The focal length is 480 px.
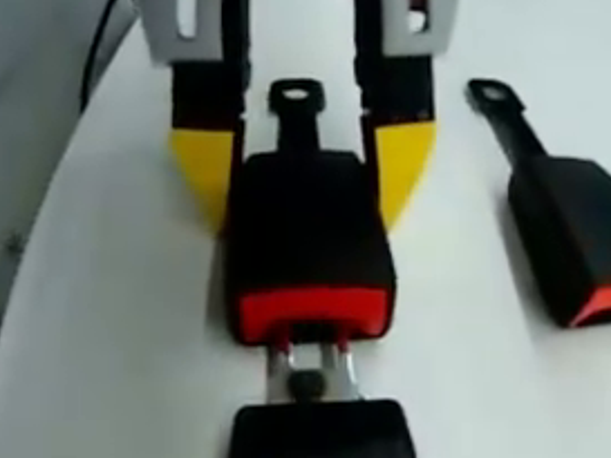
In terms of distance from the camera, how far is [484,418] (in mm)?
134

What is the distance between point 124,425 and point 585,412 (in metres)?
0.154

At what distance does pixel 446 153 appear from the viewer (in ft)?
0.698

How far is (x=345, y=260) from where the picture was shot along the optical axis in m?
0.135

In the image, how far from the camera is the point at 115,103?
0.801 ft

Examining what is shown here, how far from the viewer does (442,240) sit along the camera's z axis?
180mm

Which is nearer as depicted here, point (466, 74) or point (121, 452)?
point (121, 452)

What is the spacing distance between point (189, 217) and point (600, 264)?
15.4 cm

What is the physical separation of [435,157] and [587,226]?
8.1 cm

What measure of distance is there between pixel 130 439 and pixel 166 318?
45 mm

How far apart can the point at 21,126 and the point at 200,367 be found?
186 mm

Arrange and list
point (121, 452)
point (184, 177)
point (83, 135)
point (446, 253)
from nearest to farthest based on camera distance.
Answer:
1. point (121, 452)
2. point (446, 253)
3. point (184, 177)
4. point (83, 135)

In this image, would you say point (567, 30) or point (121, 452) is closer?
point (121, 452)

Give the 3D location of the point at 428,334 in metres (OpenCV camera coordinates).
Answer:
(0.042, 0.035, 0.154)

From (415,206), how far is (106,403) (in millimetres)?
139

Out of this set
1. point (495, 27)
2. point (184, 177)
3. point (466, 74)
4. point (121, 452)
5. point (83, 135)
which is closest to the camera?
point (121, 452)

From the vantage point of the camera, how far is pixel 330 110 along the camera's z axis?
232mm

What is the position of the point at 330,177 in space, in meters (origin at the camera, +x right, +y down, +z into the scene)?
(0.008, -0.018, 0.162)

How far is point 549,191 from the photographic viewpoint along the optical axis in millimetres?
163

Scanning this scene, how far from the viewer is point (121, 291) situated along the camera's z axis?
165 mm

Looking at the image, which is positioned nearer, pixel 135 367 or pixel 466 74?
pixel 135 367

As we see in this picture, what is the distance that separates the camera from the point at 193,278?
0.553 feet

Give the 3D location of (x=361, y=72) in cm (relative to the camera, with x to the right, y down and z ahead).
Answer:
(1.7, -5.0, 14.4)
